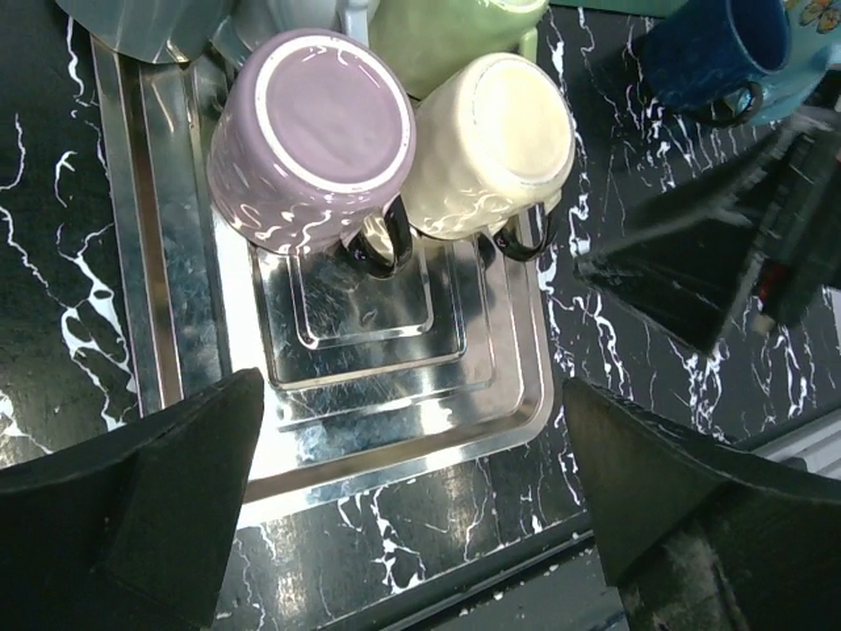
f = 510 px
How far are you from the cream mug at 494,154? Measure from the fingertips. 6.2 inches
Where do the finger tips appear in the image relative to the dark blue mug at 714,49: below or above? below
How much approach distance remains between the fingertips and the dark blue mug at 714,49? 13.7 inches
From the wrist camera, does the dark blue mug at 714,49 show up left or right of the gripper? right
